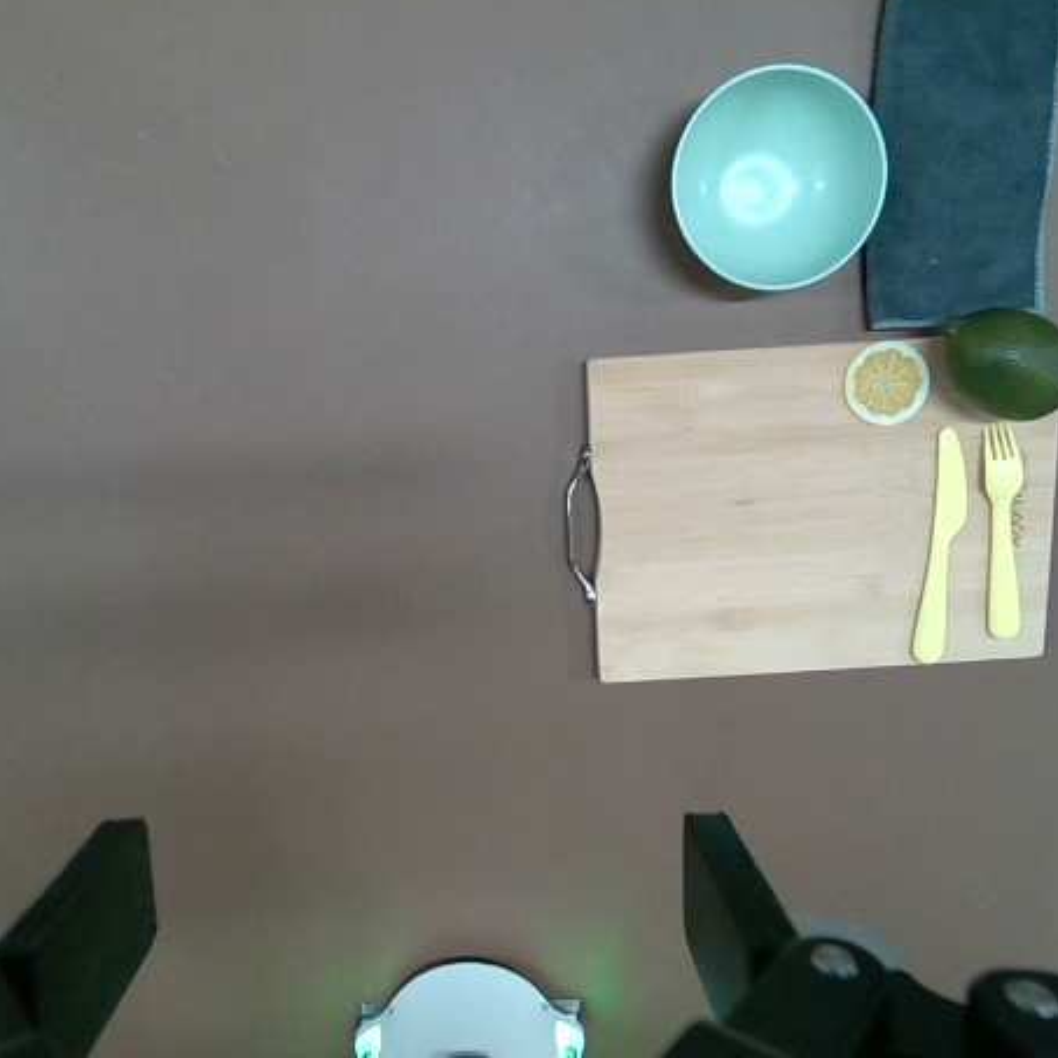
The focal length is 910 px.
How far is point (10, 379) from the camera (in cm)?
63.2
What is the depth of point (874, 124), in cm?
55.0
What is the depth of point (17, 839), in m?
0.704
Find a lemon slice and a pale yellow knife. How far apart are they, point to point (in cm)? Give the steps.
Lemon slice: pixel (886, 381), depth ≈ 61.9 cm
Pale yellow knife: pixel (949, 519), depth ≈ 64.0 cm
Difference across the image ≈ 11.0 cm
Depth difference = 64.0 - 61.9 = 2.1 cm
Total distance = √(difference across the image² + depth difference²) = √(11.0² + 2.1²) = 11.2 cm
